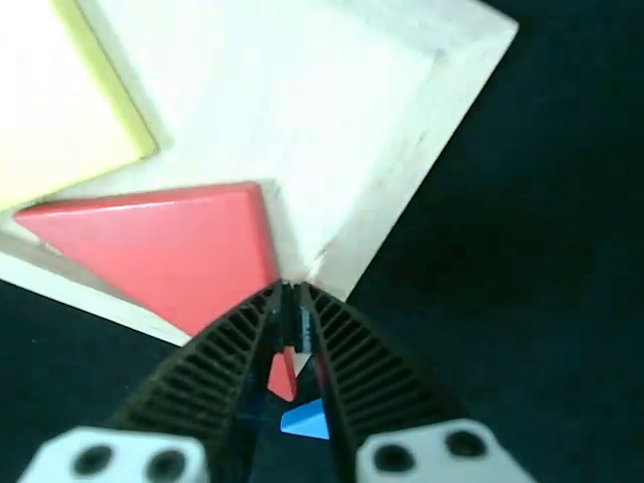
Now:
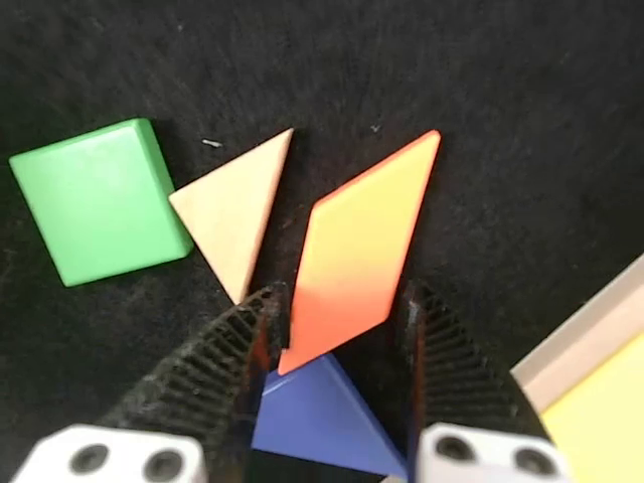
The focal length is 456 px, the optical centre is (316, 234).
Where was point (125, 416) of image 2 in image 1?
on the gripper
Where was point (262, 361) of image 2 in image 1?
on the gripper
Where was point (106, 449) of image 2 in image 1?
on the gripper
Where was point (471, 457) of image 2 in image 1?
on the gripper
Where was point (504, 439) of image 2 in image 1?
on the gripper
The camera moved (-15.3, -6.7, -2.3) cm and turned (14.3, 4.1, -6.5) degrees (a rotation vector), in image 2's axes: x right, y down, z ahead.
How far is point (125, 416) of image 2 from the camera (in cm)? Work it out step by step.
In image 1: it moves with the camera, so can't triangulate
Depth ≈ 8.4 cm
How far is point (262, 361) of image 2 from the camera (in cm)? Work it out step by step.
In image 1: it moves with the camera, so can't triangulate
Depth ≈ 11.0 cm
